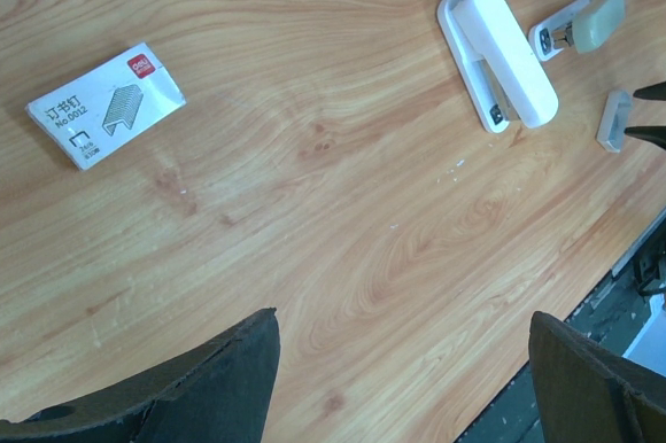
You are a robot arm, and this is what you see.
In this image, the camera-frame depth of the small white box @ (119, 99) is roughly 21 cm.
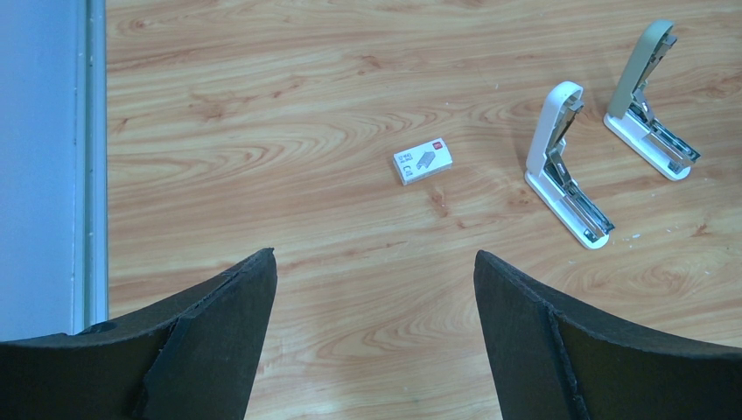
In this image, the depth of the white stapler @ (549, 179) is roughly 37 cm.
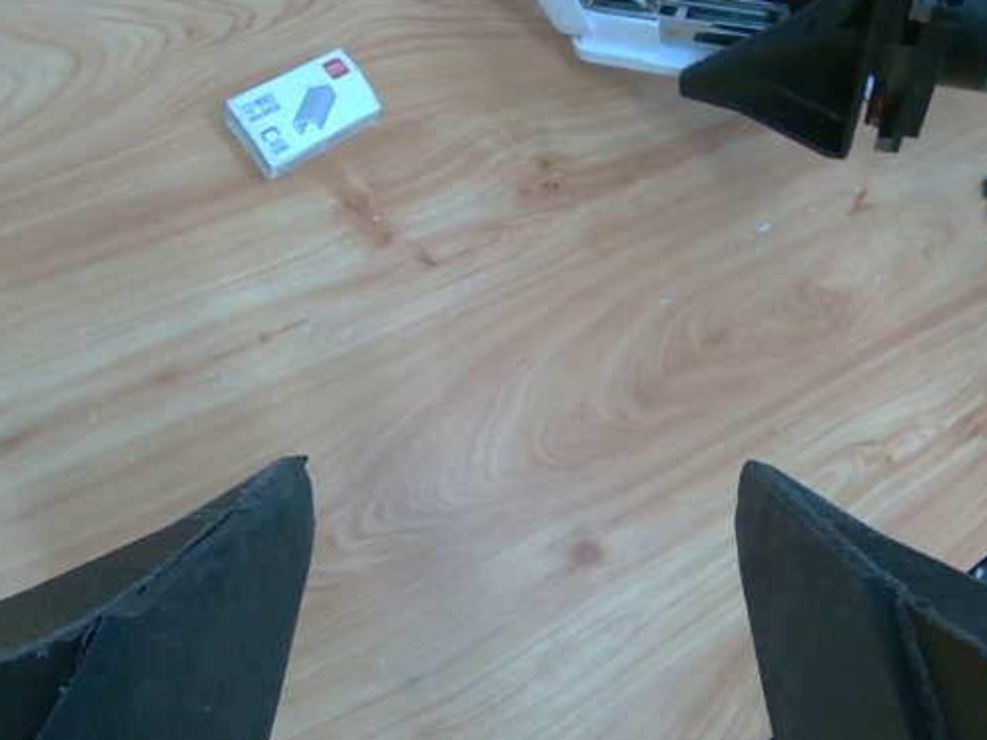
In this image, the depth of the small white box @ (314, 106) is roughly 34 cm.
